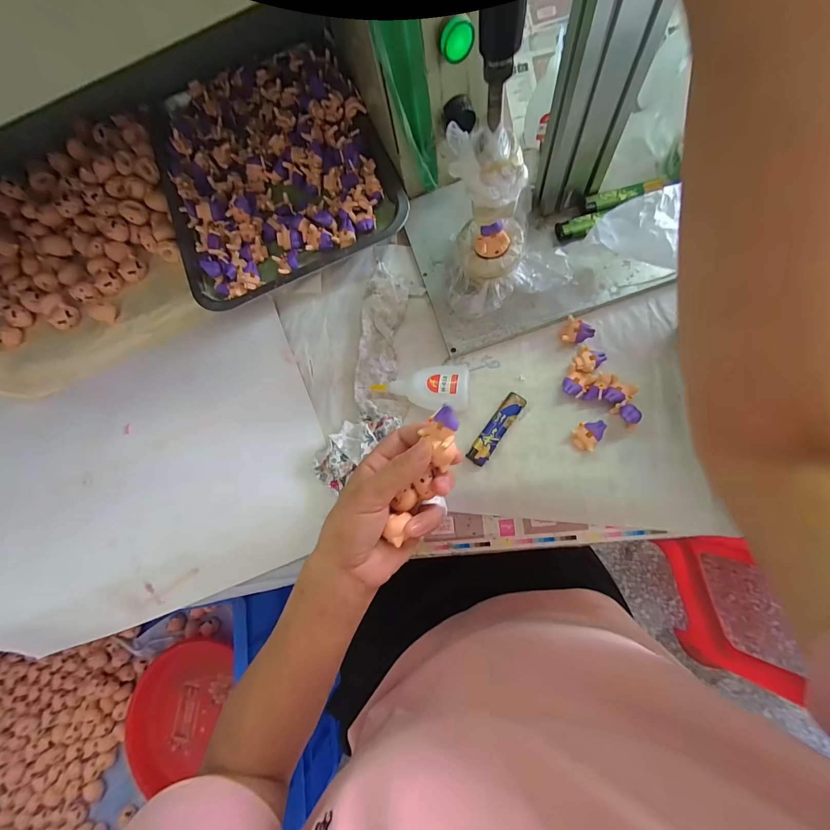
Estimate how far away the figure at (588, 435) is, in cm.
34.5
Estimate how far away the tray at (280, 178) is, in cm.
43.3
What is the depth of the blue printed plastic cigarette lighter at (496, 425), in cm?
35.9
